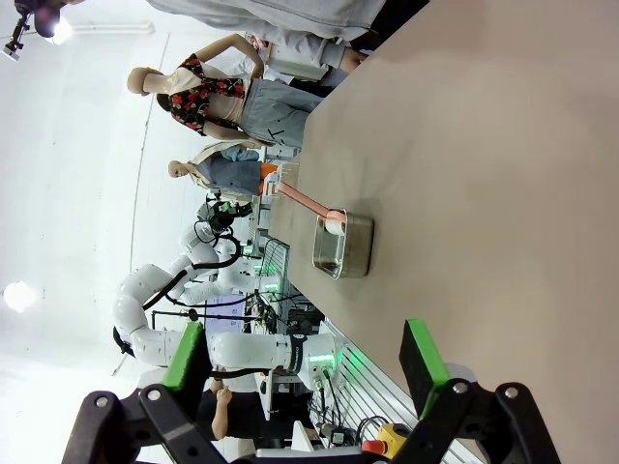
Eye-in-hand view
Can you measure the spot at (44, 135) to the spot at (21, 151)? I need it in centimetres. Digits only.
46
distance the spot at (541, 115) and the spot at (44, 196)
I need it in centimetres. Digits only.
571
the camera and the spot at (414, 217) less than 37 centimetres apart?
No.
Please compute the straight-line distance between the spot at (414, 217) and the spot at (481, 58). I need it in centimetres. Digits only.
24
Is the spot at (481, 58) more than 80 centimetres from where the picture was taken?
No.
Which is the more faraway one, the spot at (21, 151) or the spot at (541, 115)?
spot at (21, 151)
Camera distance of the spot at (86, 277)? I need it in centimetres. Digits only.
446
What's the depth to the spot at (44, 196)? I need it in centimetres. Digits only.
415
